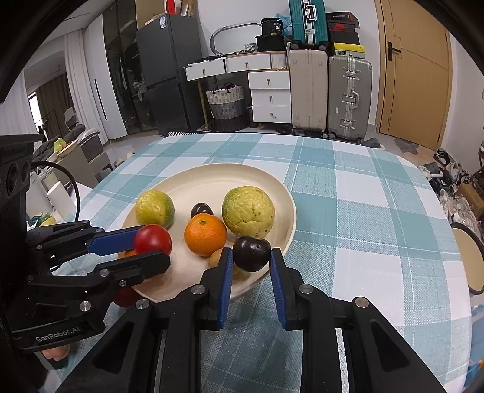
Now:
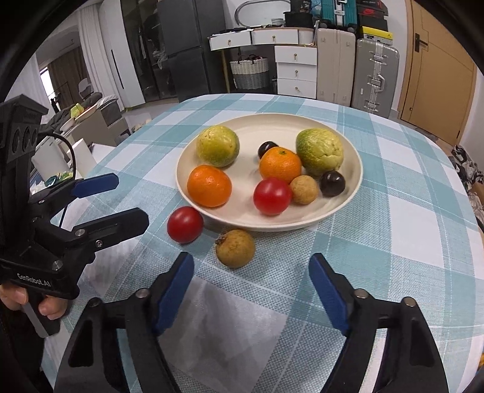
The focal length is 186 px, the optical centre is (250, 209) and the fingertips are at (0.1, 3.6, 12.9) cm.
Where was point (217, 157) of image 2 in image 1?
[151, 224]
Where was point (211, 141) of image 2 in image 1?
[143, 210]
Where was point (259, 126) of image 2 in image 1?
[202, 179]
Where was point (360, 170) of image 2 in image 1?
[292, 229]
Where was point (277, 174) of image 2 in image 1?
[197, 246]
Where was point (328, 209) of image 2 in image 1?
[253, 281]
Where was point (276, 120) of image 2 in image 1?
[221, 171]
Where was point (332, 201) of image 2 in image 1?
[257, 273]
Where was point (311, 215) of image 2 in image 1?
[236, 289]
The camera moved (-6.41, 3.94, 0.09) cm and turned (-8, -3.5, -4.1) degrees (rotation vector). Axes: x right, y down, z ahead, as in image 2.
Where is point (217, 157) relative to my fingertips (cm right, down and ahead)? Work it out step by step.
Same point in image 1: (151, 224)
Lens distortion: too large to triangulate
Estimated depth ≈ 19.2 cm
Right of the camera ≈ -3.6 cm
Down from the camera ≈ -5.6 cm
Offset = (right, down, depth) - fingertips = (-3.6, -5.6, 19.2) - (0.1, 3.6, 12.9) = (-3.7, -9.2, 6.3) cm
If I closed now, would that point be between the fingertips? no
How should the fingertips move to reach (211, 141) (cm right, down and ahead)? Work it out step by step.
Same point in image 1: (143, 210)
Lens distortion: too large to triangulate
Estimated depth ≈ 18.4 cm
Right of the camera ≈ -4.1 cm
Down from the camera ≈ -7.2 cm
Offset = (right, down, depth) - fingertips = (-4.1, -7.2, 18.4) - (0.1, 3.6, 12.9) = (-4.2, -10.8, 5.5) cm
If I closed now, would that point be between the fingertips? no
